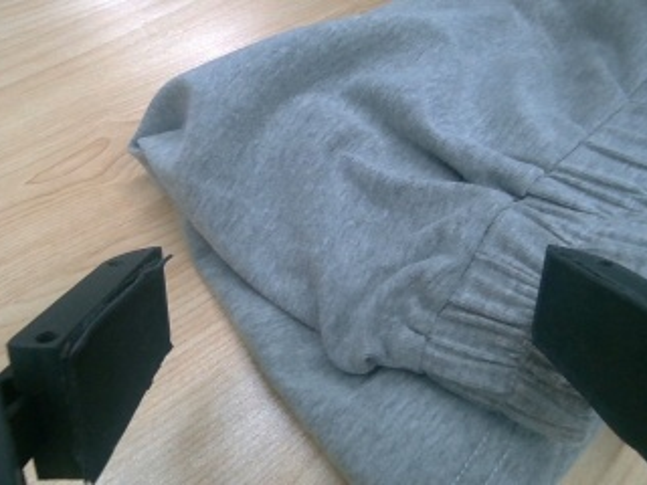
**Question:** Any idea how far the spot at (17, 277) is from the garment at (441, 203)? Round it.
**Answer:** Best guess: 6 in.

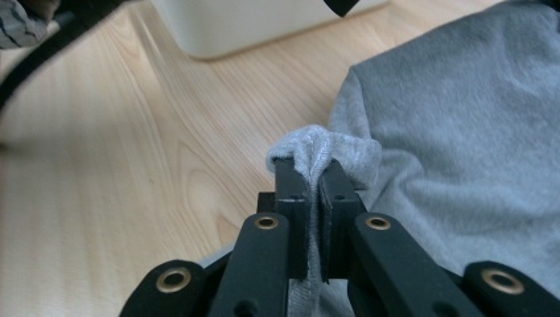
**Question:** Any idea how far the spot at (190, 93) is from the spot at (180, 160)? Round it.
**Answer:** Best guess: 3 in.

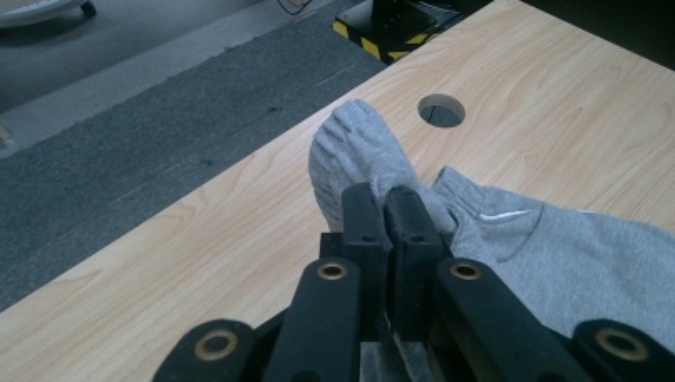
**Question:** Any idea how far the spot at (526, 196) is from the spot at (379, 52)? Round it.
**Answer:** Best guess: 46 in.

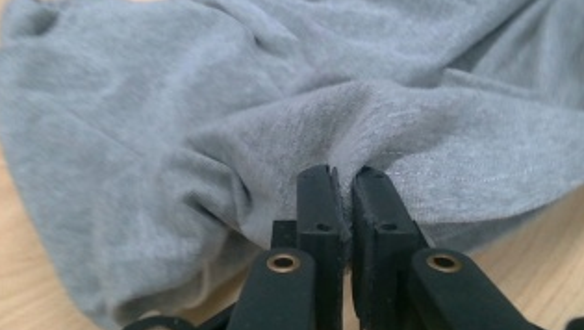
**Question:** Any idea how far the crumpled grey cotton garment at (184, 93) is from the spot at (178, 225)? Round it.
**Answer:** Best guess: 3 in.

